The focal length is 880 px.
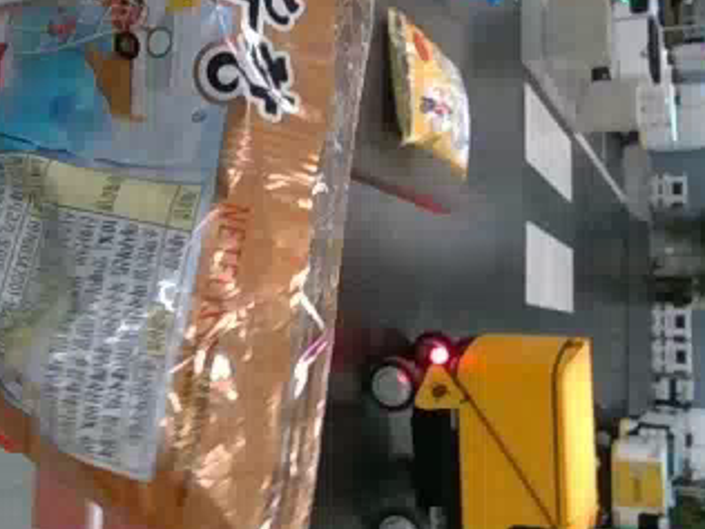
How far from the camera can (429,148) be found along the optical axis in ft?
4.145

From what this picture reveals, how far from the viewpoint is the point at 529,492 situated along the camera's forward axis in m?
2.966

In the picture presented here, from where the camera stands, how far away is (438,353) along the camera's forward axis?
316.8 cm

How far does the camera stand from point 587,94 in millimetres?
6921

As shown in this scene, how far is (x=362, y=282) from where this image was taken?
3245 mm

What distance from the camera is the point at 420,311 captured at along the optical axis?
3775 mm

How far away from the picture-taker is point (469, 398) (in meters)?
3.053

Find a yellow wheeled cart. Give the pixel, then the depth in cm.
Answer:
[516, 449], 298.5 cm

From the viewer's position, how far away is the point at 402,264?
360.0cm
